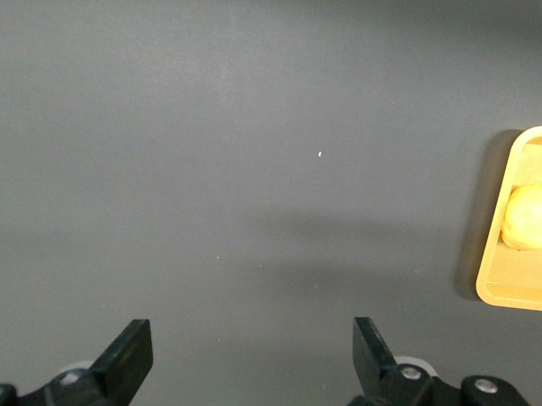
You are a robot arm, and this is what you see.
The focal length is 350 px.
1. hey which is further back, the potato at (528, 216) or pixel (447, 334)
Pixel (447, 334)
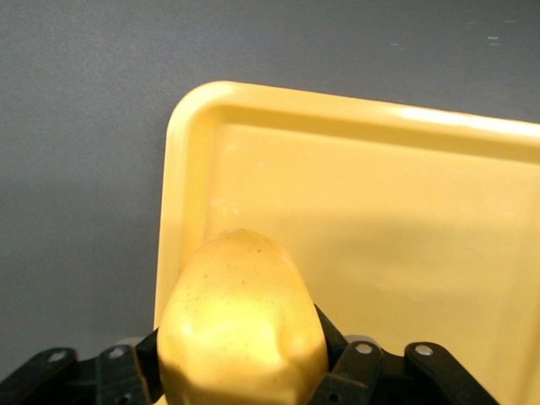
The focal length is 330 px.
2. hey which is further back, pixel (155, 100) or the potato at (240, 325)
Pixel (155, 100)
